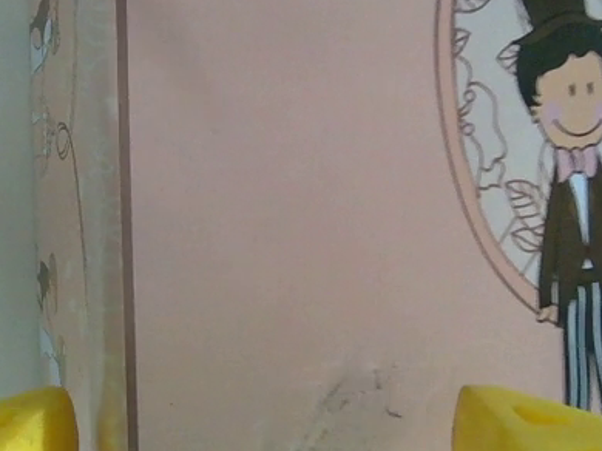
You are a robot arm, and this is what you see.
Q1. What is the depth value of the point at <331, 430> in mm? Number only.
A1. 100

Q2. Tell me how far into the scene the point at <152, 434> sits, measured from the camera. In mm, please. Number only.
A2. 84

Q3. which of the point at <94, 445> and the point at <10, 13> does the camera see from farther away
A3. point at <10, 13>

Q4. Let me know the depth of the point at <558, 122>. In mm, please. Number only.
A4. 127

Q5. 200 millimeters — is the point at <519, 303> closer than that to the camera? Answer yes or no.
A5. yes

